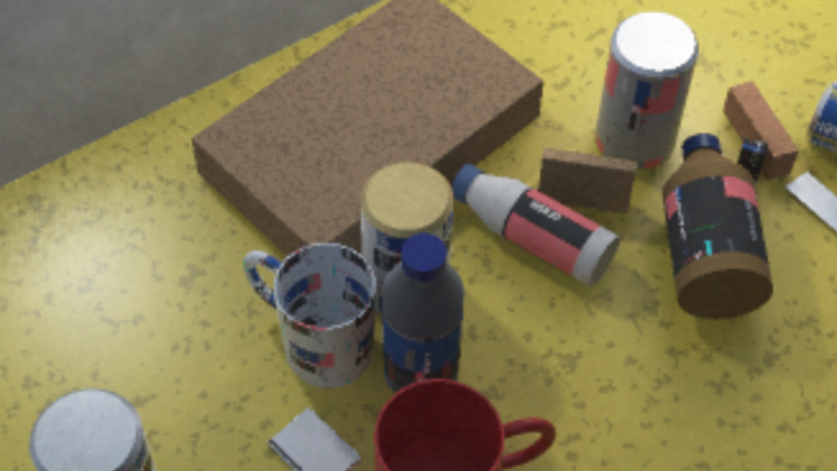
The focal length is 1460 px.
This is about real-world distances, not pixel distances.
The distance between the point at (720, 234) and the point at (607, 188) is 0.11 m.
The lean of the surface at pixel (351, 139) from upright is 90°.
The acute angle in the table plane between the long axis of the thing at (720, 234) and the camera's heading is 2°.
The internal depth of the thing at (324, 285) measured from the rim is 0.09 m.
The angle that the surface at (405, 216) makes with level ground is 1°.
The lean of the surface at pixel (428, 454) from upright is 89°.
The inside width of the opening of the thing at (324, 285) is 0.07 m.
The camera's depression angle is 55°.
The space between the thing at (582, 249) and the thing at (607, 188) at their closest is 0.01 m.
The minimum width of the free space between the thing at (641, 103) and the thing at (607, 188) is 0.03 m.
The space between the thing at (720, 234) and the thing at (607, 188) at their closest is 0.02 m.
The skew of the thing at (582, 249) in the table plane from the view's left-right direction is 35°.
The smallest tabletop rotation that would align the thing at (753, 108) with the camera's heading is 21°.
